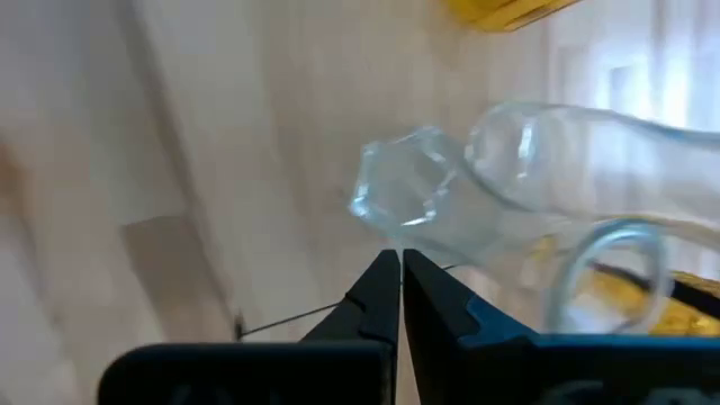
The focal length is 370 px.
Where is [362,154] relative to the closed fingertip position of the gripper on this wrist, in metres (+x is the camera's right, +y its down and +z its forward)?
(-0.013, -0.044, 0.082)

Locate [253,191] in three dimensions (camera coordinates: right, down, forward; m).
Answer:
(-0.056, -0.006, 0.180)

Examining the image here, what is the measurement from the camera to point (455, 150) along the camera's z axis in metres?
0.206

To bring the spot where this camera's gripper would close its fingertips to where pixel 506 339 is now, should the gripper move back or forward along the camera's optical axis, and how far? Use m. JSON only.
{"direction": "back", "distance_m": 0.052}

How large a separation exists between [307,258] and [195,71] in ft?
0.342

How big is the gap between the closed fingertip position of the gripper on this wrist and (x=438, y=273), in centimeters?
2.4

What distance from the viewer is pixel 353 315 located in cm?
6.6

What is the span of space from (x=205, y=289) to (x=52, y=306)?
0.080 m

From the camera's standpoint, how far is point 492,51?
0.654 ft

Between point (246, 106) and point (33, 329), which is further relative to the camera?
point (33, 329)

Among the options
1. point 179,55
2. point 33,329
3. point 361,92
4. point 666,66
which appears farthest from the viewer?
point 666,66

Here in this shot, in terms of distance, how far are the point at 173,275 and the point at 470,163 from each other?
189 mm

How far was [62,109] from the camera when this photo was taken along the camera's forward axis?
18.5 cm

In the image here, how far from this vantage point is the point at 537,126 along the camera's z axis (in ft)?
0.733

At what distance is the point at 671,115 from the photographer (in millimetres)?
308

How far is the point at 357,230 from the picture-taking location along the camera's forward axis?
0.655 feet

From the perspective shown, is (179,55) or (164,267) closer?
(179,55)

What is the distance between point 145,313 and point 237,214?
102 mm

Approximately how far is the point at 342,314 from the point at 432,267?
0.104 ft

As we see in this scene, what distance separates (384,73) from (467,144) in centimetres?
6.2

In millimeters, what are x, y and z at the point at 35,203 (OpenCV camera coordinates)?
(-175, -1, 191)

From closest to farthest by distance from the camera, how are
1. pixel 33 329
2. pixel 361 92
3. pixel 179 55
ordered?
pixel 179 55, pixel 361 92, pixel 33 329

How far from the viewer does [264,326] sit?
0.651ft

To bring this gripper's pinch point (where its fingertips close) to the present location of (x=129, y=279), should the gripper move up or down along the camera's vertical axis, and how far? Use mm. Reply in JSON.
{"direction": "down", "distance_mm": 26}

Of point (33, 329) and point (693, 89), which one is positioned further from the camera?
point (693, 89)

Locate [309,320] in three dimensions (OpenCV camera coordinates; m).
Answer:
(-0.032, 0.065, 0.205)

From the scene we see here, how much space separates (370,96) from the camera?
185mm
